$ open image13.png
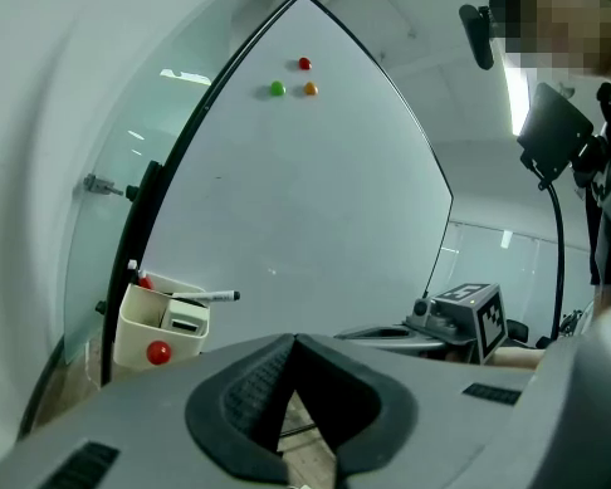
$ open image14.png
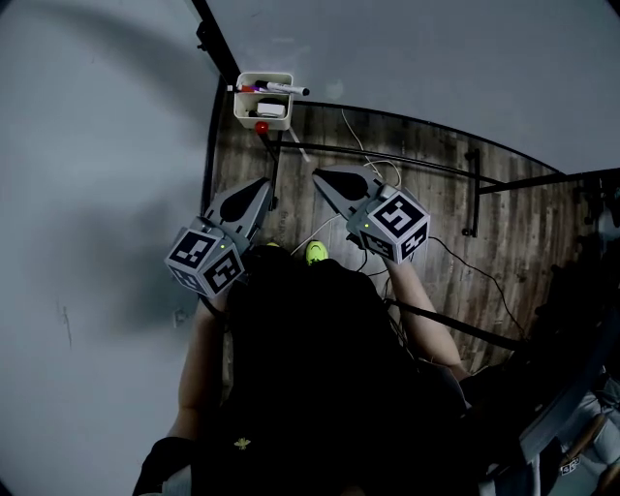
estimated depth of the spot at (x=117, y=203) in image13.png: 31 inches.
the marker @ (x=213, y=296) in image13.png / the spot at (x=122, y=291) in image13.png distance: 6 inches.
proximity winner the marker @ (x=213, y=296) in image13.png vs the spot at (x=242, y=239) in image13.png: The marker @ (x=213, y=296) in image13.png.
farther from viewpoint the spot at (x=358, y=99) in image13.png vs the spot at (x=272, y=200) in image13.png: The spot at (x=358, y=99) in image13.png.
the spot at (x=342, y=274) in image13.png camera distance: 20 inches.
